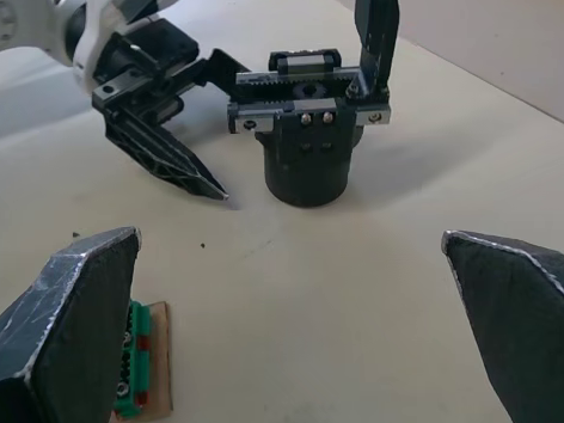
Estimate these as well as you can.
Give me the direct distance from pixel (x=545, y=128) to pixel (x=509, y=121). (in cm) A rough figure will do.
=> Approx. 2 cm
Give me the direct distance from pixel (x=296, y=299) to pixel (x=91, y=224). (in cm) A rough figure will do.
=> Approx. 12 cm
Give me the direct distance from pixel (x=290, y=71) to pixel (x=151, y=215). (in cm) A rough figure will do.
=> Approx. 10 cm
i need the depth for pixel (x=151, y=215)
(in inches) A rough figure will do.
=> Approx. 10 in
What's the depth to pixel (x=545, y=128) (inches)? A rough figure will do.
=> Approx. 11 in
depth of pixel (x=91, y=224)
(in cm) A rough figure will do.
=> Approx. 25 cm
